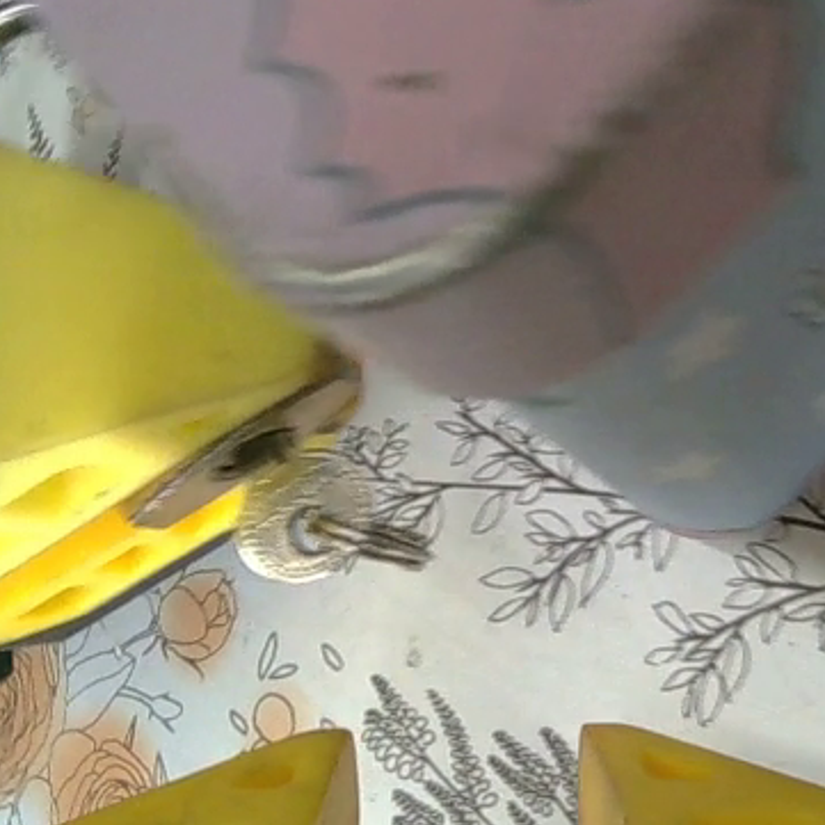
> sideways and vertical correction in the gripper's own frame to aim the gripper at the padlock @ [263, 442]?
2.3 cm left, 2.8 cm up
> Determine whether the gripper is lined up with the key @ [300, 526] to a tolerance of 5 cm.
yep
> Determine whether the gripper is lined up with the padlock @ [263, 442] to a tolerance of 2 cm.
nope
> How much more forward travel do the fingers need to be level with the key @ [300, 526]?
around 2.3 cm
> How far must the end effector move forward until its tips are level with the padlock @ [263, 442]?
around 2.1 cm
